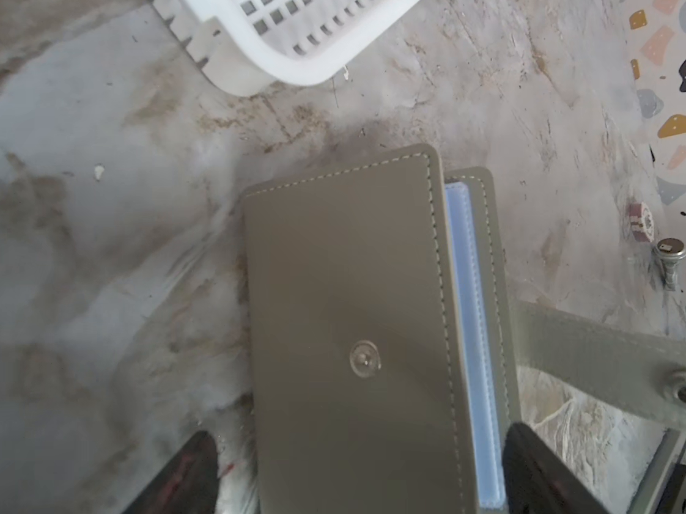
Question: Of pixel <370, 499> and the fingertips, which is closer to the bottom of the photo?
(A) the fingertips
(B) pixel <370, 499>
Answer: B

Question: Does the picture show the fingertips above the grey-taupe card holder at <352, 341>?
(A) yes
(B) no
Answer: B

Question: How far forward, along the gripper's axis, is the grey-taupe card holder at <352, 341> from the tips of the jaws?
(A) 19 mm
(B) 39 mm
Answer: A

